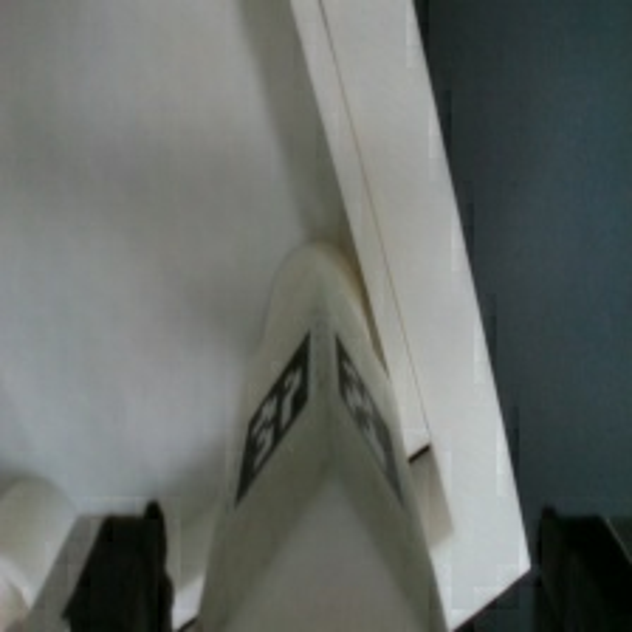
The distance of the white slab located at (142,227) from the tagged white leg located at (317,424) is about 0.10 m.
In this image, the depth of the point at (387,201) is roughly 0.12 m.
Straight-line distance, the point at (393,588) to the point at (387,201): 0.07 m.
